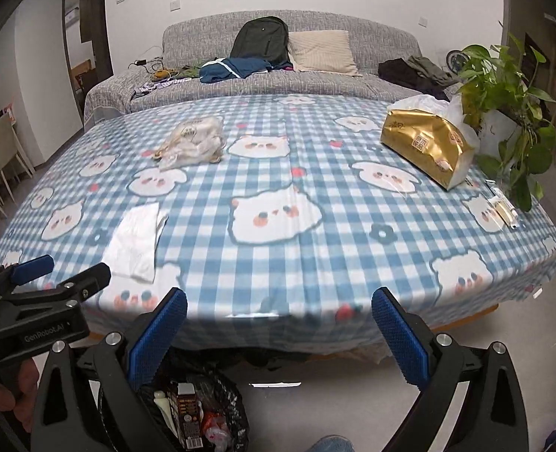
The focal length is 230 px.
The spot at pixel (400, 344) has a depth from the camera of 8cm.
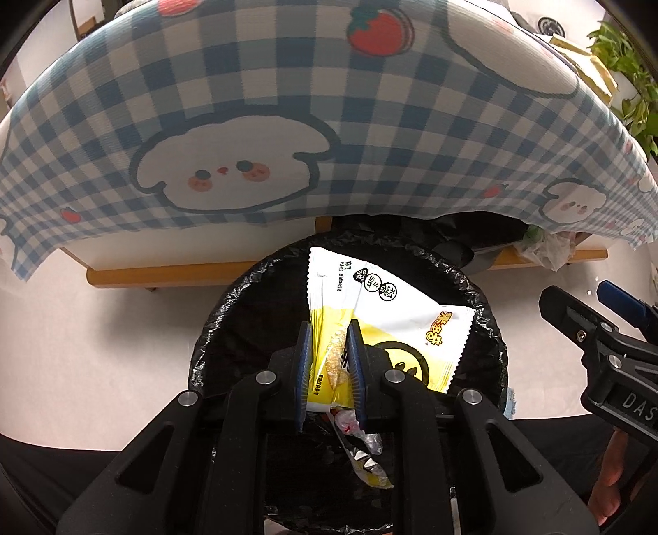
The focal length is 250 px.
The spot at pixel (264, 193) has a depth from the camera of 15cm.
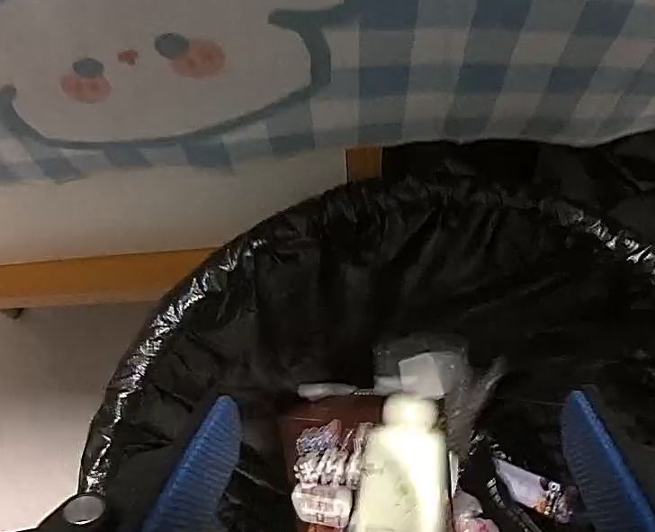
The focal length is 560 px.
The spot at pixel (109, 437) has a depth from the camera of 19cm.
